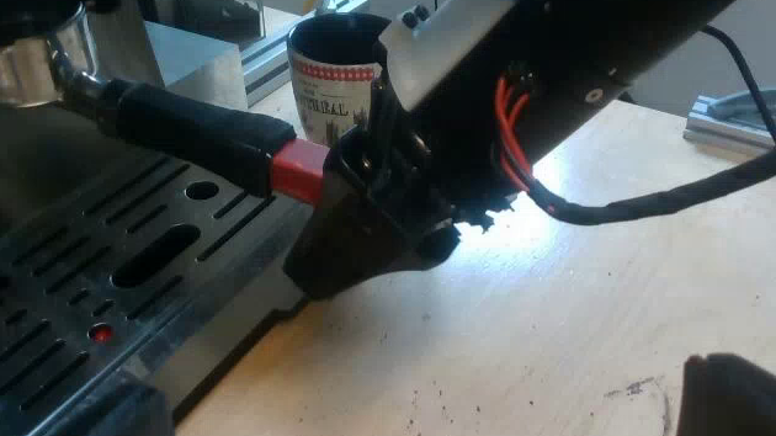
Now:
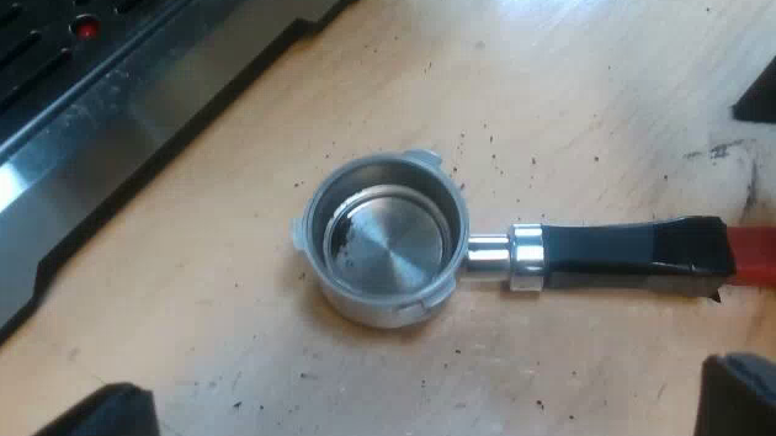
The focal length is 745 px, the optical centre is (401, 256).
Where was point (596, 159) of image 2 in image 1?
[531, 403]
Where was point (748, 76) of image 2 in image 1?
[650, 325]
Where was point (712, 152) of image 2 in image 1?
[628, 389]
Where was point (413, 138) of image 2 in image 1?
[374, 398]
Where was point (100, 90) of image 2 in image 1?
[111, 382]
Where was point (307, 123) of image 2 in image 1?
[283, 393]
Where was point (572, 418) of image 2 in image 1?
out of view
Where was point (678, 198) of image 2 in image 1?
[604, 432]
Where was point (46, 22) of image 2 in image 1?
[69, 332]
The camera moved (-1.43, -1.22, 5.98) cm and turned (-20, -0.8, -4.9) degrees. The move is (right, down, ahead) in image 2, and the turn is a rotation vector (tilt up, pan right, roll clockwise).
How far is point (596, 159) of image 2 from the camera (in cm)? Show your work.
Match in image 1: (531, 403)
Lens distortion: small
Corrected for the turn = (531, 403) rotated by (20, 0.8, 4.9) degrees = (539, 152)
Disparity in x = 539 − 596 = -57 px
Pixels from centre = 539 − 401 = 138 px
Depth = (focal length × move right − pixels from centre × move ahead) / disparity = (745 × (-1.43) − 138 × 5.98) / (-57) = (-1065.35 − 825.24) / (-57) = -1890.59 / (-57) = 33.2 cm
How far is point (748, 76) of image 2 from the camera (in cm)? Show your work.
Match in image 1: (650, 325)
Lens distortion: small
Corrected for the turn = (650, 325) rotated by (20, 0.8, 4.9) degrees = (672, 83)
Disparity in x = 672 − 748 = -76 px
Pixels from centre = 672 − 401 = 271 px
Depth = (focal length × move right − pixels from centre × move ahead) / disparity = (745 × (-1.43) − 271 × 5.98) / (-76) = (-1065.35 − 1620.58) / (-76) = -2685.93 / (-76) = 35.3 cm
